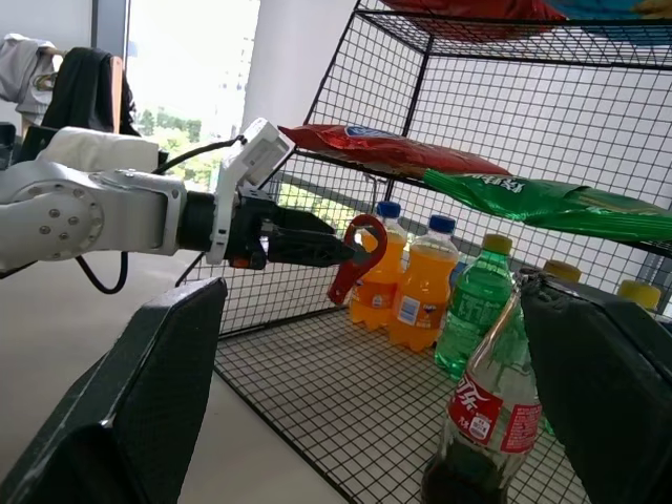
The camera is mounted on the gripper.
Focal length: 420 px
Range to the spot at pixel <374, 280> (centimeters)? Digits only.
49.7
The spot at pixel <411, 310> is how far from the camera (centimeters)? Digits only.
47.2
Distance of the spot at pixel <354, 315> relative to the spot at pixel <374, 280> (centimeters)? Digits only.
5.7
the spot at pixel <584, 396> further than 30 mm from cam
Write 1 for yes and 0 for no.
1
